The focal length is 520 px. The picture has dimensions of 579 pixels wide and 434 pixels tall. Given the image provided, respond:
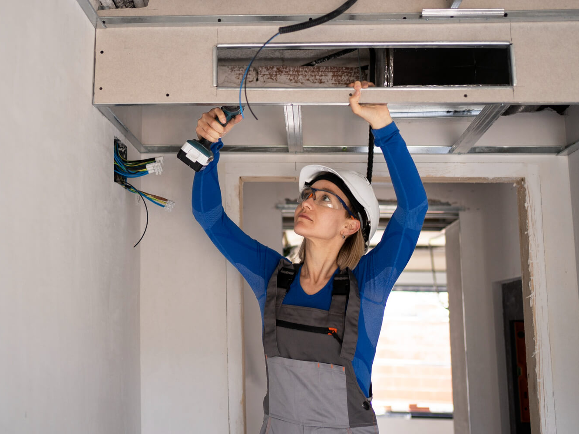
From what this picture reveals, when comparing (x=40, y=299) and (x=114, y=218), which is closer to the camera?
(x=40, y=299)

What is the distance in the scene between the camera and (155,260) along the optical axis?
2.35 meters

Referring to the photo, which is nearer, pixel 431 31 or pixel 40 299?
pixel 40 299

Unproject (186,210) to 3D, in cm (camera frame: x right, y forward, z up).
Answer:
(-47, 238, 3)

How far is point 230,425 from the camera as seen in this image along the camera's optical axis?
2251 mm

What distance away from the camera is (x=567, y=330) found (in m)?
2.24

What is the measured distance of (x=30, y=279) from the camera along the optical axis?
1.24 m

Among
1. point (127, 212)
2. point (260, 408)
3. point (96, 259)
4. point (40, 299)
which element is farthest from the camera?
point (260, 408)

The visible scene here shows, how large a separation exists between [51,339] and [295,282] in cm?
88

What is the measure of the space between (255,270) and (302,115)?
0.83m

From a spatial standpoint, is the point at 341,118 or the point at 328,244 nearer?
the point at 328,244

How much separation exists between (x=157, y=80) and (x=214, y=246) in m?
0.85

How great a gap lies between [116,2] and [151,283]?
117cm

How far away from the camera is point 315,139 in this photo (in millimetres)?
2405

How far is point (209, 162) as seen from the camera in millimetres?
1921

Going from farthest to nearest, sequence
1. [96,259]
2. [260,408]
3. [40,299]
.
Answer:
[260,408], [96,259], [40,299]

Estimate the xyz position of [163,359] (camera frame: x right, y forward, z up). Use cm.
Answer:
(-55, 229, -63)

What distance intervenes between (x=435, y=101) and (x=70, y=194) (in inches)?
47.3

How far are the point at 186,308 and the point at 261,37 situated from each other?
1225 millimetres

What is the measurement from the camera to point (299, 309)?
1812mm

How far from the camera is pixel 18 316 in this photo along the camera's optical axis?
46.6 inches

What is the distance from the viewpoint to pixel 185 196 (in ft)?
7.82

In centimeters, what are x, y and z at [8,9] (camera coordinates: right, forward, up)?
(-64, 118, 47)
